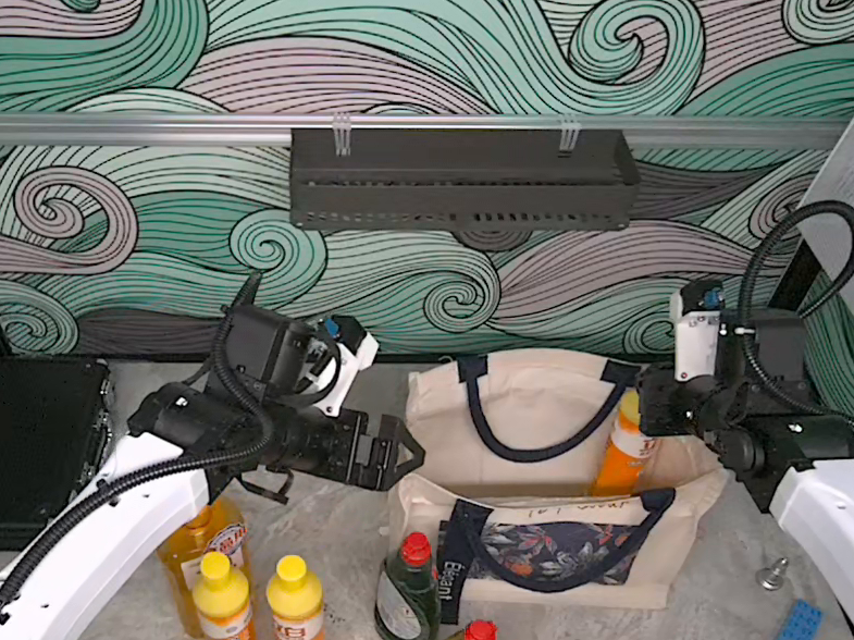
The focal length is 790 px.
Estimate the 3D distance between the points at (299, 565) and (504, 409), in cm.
35.6
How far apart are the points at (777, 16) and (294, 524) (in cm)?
82.2
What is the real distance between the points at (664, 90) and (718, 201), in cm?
19.7
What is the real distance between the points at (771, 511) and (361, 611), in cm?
50.3
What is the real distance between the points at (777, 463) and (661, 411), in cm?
18.9
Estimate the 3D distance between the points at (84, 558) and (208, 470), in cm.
10.4
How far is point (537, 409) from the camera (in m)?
0.969
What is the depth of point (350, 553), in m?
1.013
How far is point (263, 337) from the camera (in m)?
0.601
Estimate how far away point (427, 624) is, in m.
0.849
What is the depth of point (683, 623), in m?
0.956
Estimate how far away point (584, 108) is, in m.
0.968
